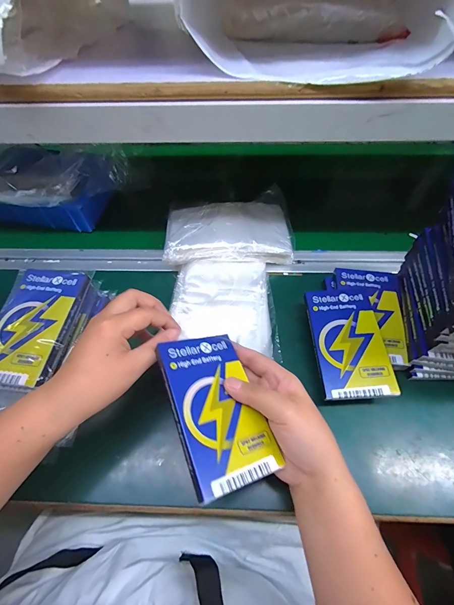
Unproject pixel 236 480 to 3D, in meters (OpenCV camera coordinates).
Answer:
(0.008, 0.137, 0.231)

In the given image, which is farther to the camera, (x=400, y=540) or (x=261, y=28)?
(x=400, y=540)

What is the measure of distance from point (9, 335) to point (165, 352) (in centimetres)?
17.9

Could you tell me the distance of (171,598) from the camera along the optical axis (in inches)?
11.10

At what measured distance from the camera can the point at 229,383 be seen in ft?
0.905

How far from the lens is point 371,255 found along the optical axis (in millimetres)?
466

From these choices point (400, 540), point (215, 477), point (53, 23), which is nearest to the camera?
point (215, 477)

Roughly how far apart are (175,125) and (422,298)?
0.333 meters

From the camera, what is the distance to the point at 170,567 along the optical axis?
30.8cm

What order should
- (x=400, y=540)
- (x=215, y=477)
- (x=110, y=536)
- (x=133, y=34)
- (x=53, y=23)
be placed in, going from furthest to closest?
1. (x=400, y=540)
2. (x=133, y=34)
3. (x=110, y=536)
4. (x=53, y=23)
5. (x=215, y=477)

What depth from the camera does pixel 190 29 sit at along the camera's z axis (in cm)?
26.7

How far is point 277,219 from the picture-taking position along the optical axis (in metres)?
0.472

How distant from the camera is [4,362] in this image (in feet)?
0.993

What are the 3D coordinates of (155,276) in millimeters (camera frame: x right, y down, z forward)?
(-108, -40, 453)

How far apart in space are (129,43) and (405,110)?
0.401 meters

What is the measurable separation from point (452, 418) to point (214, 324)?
0.949 ft

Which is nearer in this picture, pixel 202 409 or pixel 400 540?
pixel 202 409

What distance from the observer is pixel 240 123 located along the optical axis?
31.1 centimetres

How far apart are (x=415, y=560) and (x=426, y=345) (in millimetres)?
721

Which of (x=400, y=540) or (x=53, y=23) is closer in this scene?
(x=53, y=23)

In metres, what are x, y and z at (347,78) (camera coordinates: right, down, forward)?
(0.111, -0.206, 0.276)

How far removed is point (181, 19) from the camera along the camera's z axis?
257 mm

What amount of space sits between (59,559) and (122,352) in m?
0.267
